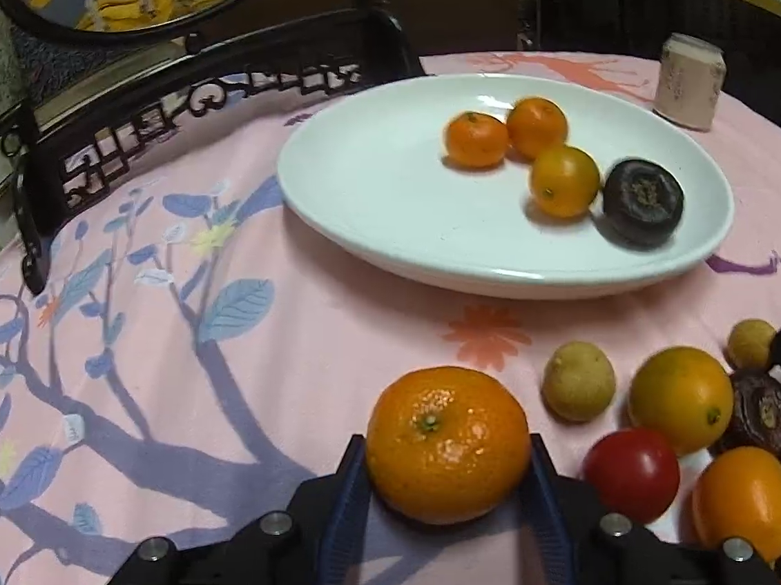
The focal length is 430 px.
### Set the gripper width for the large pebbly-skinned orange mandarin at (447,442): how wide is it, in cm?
around 4.2 centimetres

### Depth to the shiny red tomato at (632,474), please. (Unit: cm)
around 10.1 centimetres

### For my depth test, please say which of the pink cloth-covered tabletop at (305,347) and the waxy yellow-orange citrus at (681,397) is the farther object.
the pink cloth-covered tabletop

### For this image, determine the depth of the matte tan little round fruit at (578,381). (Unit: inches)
around 5.0 inches

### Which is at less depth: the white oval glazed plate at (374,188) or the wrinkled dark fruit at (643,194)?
the wrinkled dark fruit

